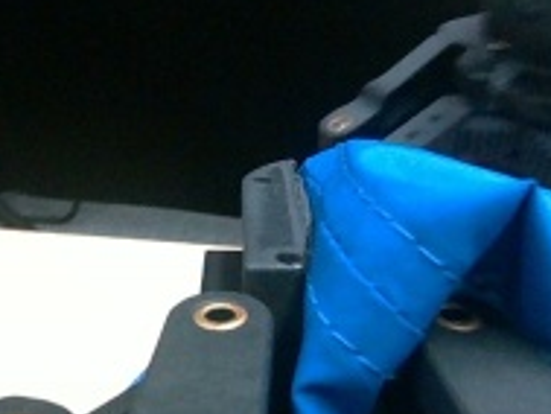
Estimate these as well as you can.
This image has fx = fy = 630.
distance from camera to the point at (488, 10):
19 cm
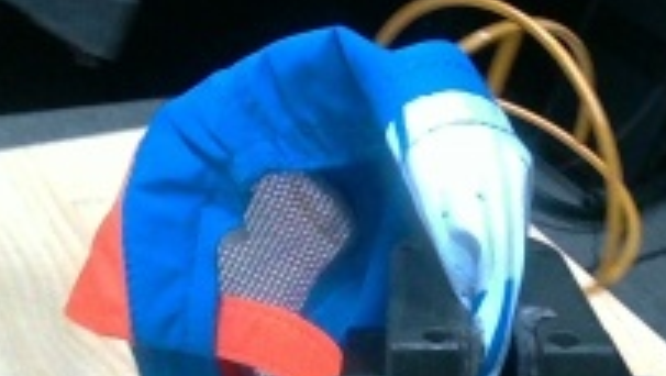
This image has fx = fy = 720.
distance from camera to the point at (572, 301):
9 cm
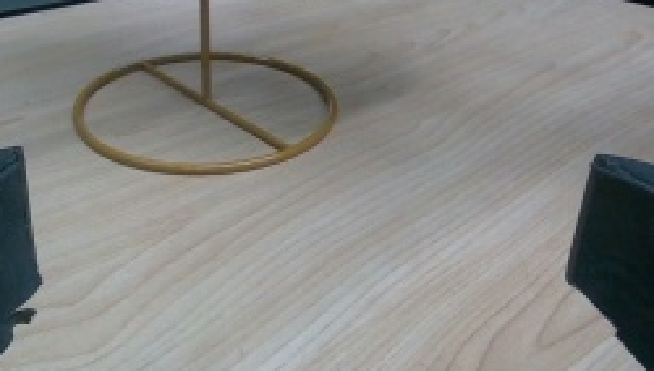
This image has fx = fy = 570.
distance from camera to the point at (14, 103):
33 cm
